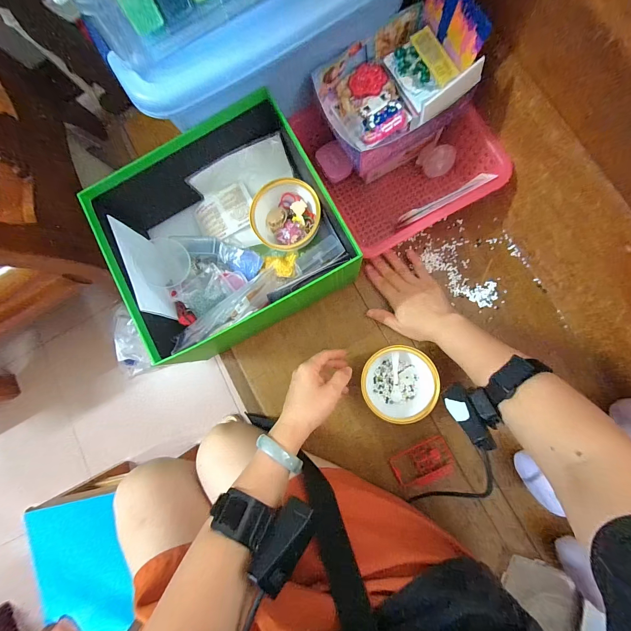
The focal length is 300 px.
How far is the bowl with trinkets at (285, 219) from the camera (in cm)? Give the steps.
Edges: (286, 177), (286, 252)
Actual size ≈ 10.7 cm
Apparent size = 252 - 177 = 75 px
Distance from the camera = focal length · actual size / apparent size = 300 · 10.7 / 75 = 42.8 cm
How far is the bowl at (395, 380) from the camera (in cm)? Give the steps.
Edges: (360, 385), (441, 385)
Actual size ≈ 11.3 cm
Apparent size = 441 - 360 = 81 px
Distance from the camera = focal length · actual size / apparent size = 300 · 11.3 / 81 = 41.9 cm
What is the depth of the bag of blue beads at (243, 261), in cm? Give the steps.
Edges: (219, 246), (260, 271)
Actual size ≈ 7.1 cm
Apparent size = √((260 - 219)² + (271 - 246)²) = 48 px
Distance from the camera = focal length · actual size / apparent size = 300 · 7.1 / 48 = 44.4 cm
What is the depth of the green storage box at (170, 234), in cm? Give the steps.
Edges: (118, 288), (321, 178)
Actual size ≈ 32.8 cm
Apparent size = √((321 - 118)² + (288 - 178)²) = 231 px
Distance from the camera = focal length · actual size / apparent size = 300 · 32.8 / 231 = 42.6 cm
